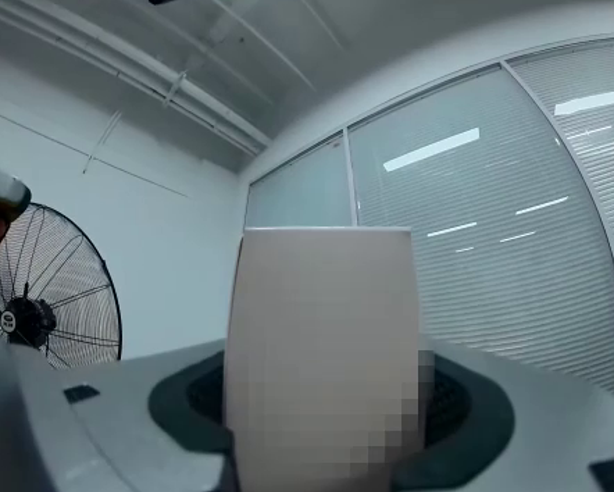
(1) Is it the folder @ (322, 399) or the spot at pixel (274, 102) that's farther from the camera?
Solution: the spot at pixel (274, 102)
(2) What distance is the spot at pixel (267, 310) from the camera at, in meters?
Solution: 0.066 meters
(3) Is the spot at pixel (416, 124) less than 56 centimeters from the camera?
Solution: no
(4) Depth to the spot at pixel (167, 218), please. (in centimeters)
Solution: 160.8 centimeters
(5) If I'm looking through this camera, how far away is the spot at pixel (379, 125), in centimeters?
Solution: 114.5 centimeters
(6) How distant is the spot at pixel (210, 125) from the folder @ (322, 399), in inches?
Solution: 85.8 inches
